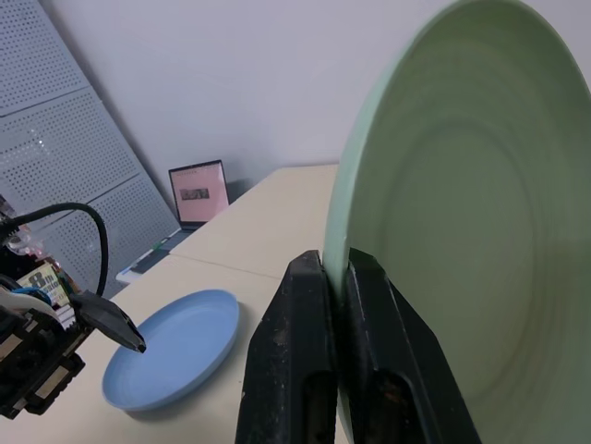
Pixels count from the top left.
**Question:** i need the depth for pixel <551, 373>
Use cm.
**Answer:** Pixel <551, 373> sits about 15.3 cm away.

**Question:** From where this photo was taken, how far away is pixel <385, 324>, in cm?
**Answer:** Close to 6.7 cm.

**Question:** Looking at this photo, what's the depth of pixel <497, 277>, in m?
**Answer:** 0.154 m, roughly.

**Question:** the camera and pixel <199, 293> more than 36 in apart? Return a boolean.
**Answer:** False

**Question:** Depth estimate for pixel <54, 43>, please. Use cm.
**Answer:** Roughly 112.5 cm.

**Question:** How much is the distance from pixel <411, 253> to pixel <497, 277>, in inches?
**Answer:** My estimate is 2.2 in.

